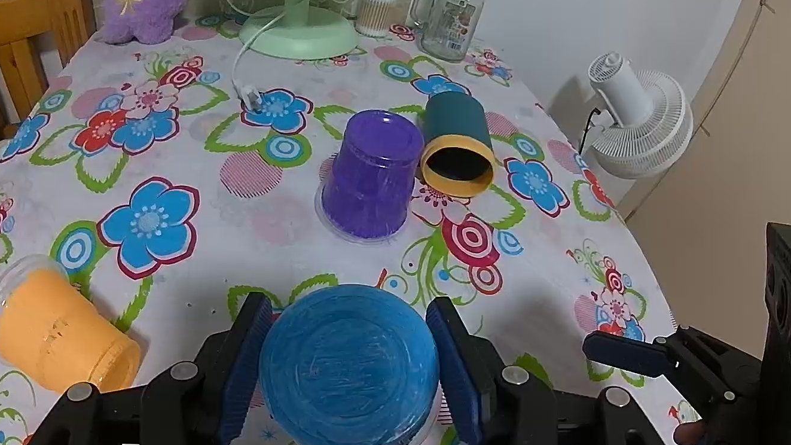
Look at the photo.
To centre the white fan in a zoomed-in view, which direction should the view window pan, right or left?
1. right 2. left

1

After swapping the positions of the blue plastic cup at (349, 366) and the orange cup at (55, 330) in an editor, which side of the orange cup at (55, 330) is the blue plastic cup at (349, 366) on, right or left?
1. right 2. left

2

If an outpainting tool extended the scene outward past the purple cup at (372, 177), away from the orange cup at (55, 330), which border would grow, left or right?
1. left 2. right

2

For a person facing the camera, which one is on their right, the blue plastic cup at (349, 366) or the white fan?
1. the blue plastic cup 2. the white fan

1

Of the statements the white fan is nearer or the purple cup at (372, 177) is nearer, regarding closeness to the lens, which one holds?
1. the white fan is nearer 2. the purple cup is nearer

2

